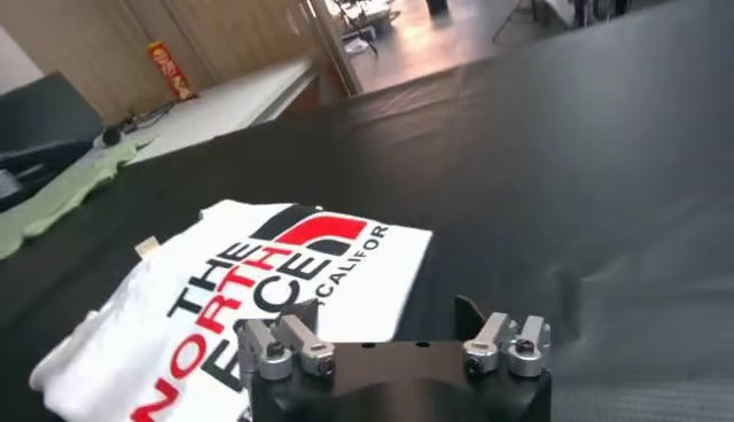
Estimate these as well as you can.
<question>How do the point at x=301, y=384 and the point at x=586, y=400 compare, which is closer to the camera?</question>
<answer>The point at x=301, y=384.</answer>
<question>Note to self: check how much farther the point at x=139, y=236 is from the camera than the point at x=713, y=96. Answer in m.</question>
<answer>About 0.246 m.</answer>
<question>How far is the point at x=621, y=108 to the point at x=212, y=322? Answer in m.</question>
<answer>About 0.378 m.</answer>
